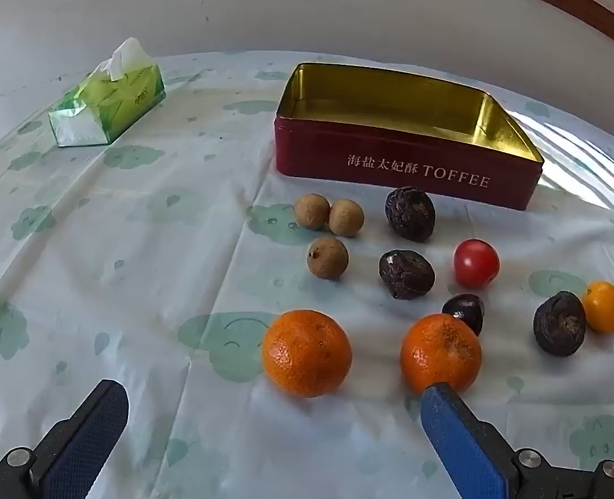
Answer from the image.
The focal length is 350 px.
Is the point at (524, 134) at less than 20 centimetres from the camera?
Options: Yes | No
No
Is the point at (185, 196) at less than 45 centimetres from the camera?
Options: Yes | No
Yes
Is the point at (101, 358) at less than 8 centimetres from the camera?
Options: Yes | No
No
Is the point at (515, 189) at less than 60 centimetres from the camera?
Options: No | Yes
Yes
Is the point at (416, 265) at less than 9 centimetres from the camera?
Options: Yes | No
No
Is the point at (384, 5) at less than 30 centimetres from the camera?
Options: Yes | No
No
